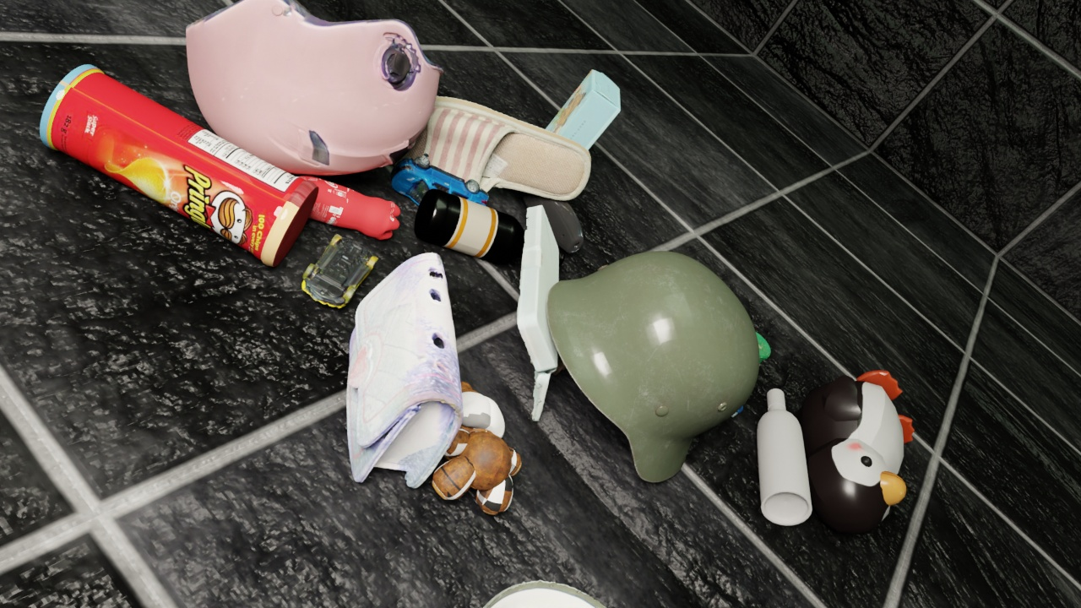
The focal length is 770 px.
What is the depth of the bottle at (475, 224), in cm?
89.9
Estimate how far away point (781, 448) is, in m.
0.878
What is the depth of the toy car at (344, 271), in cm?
73.7
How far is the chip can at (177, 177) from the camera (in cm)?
68.8
